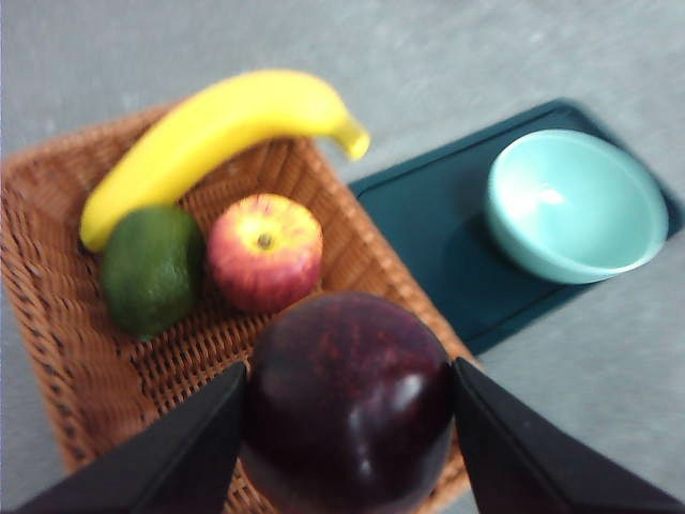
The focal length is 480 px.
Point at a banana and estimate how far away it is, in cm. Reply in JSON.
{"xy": [203, 138], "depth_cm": 30.7}
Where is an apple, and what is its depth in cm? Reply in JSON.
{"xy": [265, 252], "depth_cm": 27.4}
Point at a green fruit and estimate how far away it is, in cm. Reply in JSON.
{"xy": [152, 268], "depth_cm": 27.5}
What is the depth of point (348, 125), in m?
0.294
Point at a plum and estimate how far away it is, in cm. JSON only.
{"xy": [348, 402], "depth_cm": 10.2}
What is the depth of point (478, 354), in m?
0.339
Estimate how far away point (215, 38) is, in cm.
46.7
